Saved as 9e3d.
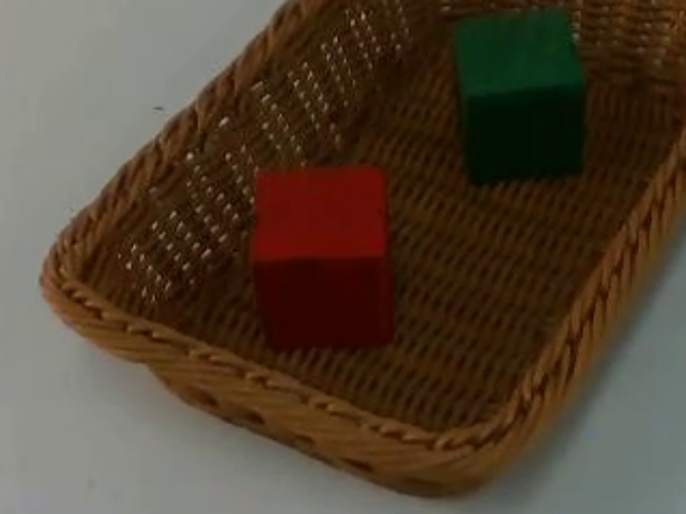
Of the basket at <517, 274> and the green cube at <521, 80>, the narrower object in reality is the green cube.
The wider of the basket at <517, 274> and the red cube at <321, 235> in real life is the basket.
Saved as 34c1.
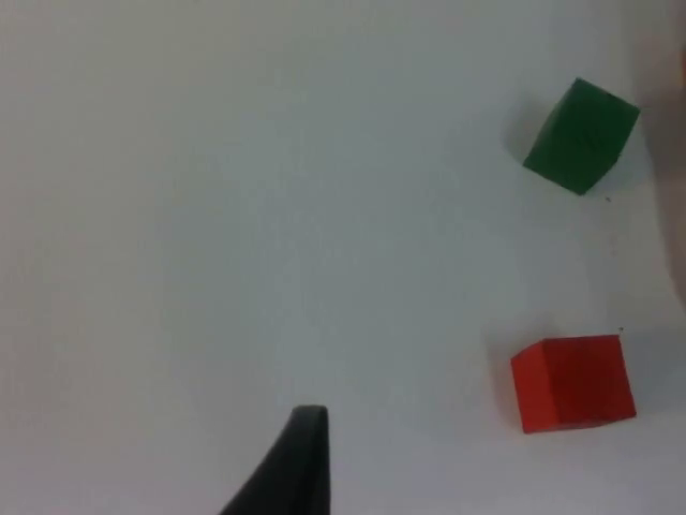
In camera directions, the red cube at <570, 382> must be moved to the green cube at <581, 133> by 2.8 centimetres right, 15.6 centimetres up and 6.2 centimetres forward.
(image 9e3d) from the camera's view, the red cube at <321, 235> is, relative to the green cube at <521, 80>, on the left.
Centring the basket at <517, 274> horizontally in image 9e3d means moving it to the left.
